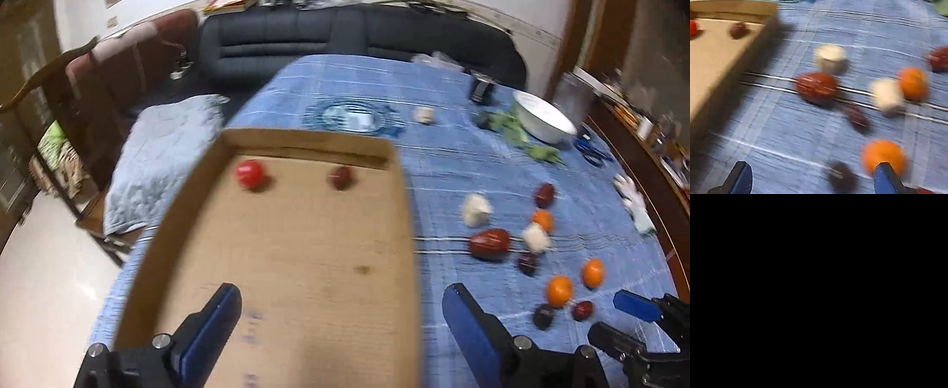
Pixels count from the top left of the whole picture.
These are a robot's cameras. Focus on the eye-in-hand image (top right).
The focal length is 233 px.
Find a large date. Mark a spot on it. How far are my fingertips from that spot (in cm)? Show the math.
Where the fingertips would meet: at (812, 168), depth ≈ 12.9 cm
Large date: at (816, 87), depth ≈ 21.3 cm
Forward = object depth - fingertip depth = 21.3 - 12.9 = 8.4 cm
Right of the fingertips ≈ 0.5 cm
Down from the fingertips ≈ -5.2 cm
Distance = sqrt(forward^2 + right^2 + down^2) = sqrt(8.4^2 + 0.5^2 + (-5.2)^2) = 9.9 cm
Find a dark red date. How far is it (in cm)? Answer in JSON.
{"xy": [738, 29], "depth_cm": 30.3}
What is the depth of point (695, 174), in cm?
19.4
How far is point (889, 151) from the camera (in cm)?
16.4
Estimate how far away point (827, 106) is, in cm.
22.6
